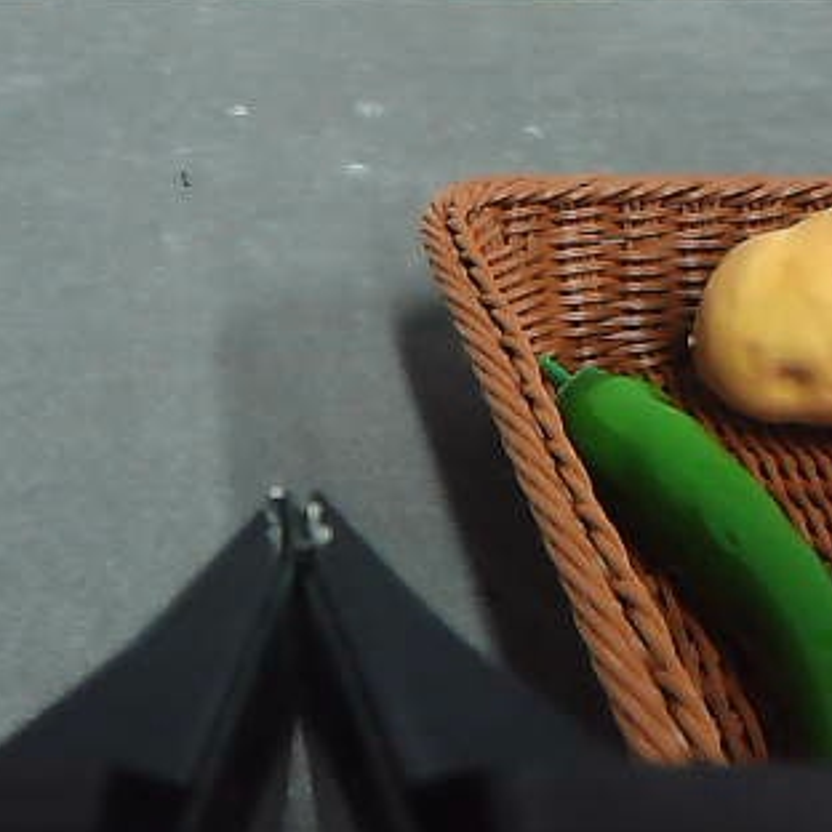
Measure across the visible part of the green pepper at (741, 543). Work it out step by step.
Actual size ~ 3.2 cm
Opposite edges: (676, 588), (784, 515)
Apparent size = sqrt((784 - 676)**2 + (588 - 515)**2) = 130 px
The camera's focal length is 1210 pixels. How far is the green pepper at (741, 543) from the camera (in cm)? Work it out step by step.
Distance = focal length * actual size / apparent size = 1210 * 3.2 / 130 = 29.8 cm
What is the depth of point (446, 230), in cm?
35.5
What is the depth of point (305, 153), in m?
0.550
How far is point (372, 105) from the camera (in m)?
0.604
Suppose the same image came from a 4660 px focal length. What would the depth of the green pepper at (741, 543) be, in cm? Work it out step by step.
Distance = focal length * actual size / apparent size = 4660 * 3.2 / 130 = 114.7 cm
